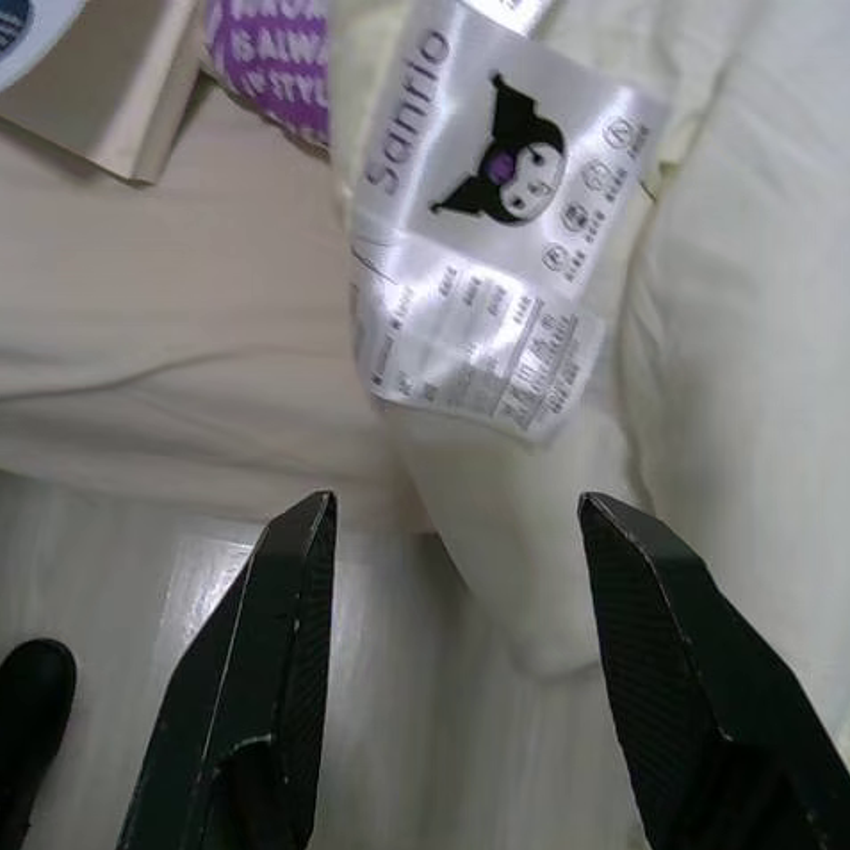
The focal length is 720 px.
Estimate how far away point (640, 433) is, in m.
0.239
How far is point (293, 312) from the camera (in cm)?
31.9
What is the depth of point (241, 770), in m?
0.066
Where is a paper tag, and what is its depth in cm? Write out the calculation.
Pixel: (508, 150)
Endpoints: (438, 408), (539, 46)
Span in the image = sqrt((539 - 438)**2 + (408 - 46)**2) = 376 px
Real span ~ 11.1 cm
Distance from the camera = focal length * real span / span in the image = 720 * 11.1 / 376 = 21.3 cm
